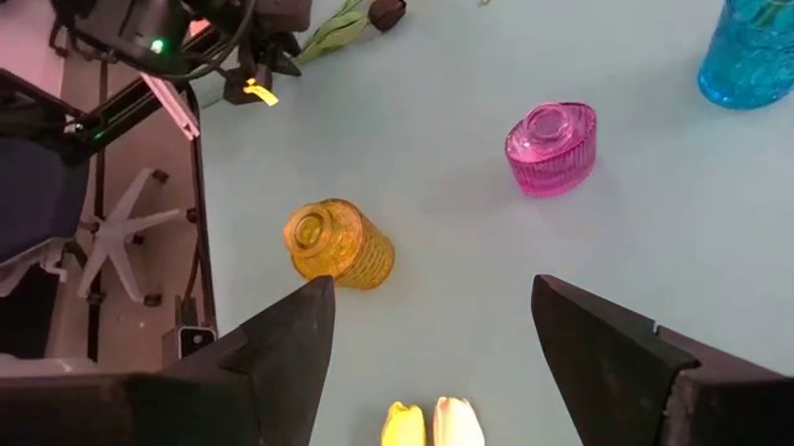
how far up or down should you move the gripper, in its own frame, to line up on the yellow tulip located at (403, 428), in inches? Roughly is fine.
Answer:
down 8
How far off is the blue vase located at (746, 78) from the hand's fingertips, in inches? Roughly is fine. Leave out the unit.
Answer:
12
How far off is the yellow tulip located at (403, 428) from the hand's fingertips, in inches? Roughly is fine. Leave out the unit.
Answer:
10
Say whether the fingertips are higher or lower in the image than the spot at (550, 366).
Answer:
higher
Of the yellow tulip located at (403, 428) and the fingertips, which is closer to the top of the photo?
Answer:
the fingertips
